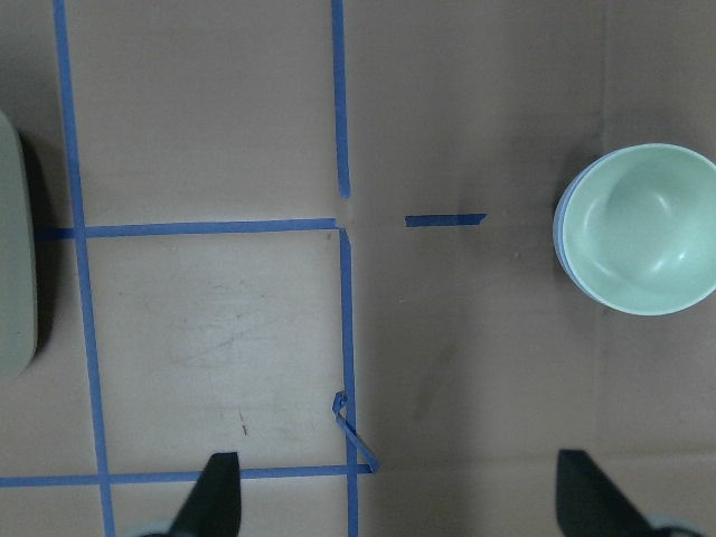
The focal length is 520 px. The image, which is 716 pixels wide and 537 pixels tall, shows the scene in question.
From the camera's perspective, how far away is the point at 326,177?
470 millimetres

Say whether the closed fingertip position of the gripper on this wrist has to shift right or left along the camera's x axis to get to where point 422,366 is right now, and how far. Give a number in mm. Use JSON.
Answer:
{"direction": "right", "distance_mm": 45}

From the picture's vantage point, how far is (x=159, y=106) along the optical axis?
0.459 meters

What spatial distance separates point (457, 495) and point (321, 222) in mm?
300

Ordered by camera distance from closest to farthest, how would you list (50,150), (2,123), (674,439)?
(2,123) → (50,150) → (674,439)

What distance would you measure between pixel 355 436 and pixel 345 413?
2.4 centimetres

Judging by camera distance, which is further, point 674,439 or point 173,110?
point 674,439

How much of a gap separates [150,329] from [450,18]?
15.42 inches

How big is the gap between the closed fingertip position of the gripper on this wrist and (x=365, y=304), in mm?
326

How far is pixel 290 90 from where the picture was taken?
1.507 feet

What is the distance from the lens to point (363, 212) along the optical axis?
0.474 m

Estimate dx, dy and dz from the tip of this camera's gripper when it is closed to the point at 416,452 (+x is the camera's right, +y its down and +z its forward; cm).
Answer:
(4.1, 12.2, 34.5)

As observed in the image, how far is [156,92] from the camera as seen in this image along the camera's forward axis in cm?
45.7

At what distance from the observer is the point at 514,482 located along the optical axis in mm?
512

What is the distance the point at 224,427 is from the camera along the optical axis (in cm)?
49.8

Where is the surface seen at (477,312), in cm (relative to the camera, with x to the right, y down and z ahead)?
(10.8, 4.3, 48.9)

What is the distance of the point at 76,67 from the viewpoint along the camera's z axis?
45.3cm

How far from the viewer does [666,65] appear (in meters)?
0.465

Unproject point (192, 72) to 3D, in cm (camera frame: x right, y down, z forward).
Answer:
(-15.0, -17.2, 45.6)

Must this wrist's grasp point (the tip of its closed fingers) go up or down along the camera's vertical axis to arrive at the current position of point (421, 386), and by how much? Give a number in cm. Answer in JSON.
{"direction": "down", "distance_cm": 5.6}

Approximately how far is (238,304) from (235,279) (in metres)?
0.024

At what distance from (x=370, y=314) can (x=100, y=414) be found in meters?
0.276

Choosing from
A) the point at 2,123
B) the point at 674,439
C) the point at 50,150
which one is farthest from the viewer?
the point at 674,439

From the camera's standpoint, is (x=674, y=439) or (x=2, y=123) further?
(x=674, y=439)

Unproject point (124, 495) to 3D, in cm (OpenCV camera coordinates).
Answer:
(-23.3, 22.2, 50.4)

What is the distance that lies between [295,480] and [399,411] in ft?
0.404
